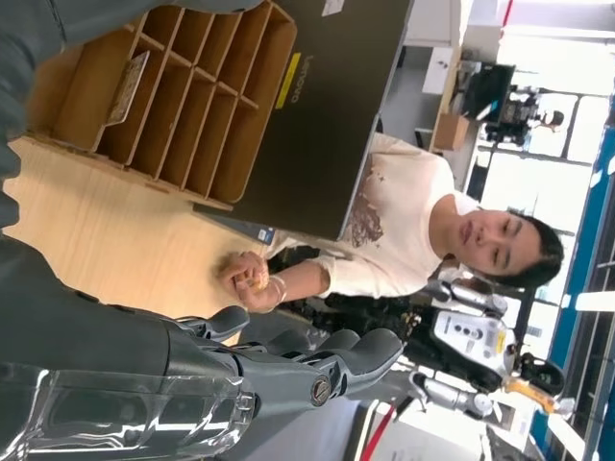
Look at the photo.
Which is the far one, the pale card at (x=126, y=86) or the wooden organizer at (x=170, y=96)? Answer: The wooden organizer
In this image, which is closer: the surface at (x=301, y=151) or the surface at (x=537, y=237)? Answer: The surface at (x=301, y=151)
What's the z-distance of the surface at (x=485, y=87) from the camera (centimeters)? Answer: 296.0 cm
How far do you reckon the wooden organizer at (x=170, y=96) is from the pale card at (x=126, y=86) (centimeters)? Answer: 5.0 cm
